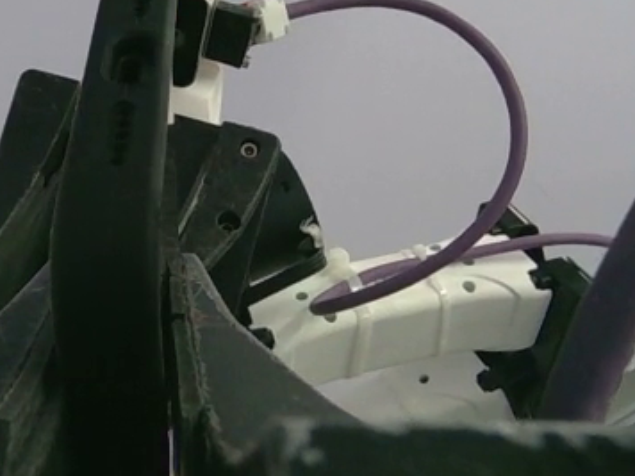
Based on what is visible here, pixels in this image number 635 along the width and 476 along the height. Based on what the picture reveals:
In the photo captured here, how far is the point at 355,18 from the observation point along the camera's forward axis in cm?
82.4

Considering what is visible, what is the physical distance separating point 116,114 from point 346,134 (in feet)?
2.490

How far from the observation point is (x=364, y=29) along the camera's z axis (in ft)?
2.716

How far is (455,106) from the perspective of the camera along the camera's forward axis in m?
0.861

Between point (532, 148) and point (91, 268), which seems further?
point (532, 148)

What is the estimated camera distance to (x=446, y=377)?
1.716 ft

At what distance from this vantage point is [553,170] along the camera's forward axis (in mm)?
874

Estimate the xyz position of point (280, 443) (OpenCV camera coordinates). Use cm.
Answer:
(-0.2, 0.9, 3.4)

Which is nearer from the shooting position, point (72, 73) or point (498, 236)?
point (498, 236)

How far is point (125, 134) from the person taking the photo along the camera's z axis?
0.088m

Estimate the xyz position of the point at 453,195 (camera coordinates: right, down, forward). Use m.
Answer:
(0.141, -0.048, 0.873)

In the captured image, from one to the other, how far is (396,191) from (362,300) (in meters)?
0.449

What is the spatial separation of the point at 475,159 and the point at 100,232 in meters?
0.818

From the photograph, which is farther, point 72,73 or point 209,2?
point 72,73

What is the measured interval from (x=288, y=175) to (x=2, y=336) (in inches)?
10.85

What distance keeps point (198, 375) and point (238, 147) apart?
0.647 feet

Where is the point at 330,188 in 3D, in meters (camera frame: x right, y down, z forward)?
(0.011, -0.054, 0.845)

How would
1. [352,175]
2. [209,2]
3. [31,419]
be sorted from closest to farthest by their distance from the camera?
[31,419] < [209,2] < [352,175]

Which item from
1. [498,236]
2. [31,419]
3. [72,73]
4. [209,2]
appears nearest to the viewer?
[31,419]

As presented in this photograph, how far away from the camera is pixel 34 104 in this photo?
26.1 centimetres

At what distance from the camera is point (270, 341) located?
0.391 m

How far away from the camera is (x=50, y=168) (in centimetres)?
24.7

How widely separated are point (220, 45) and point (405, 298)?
19.5cm
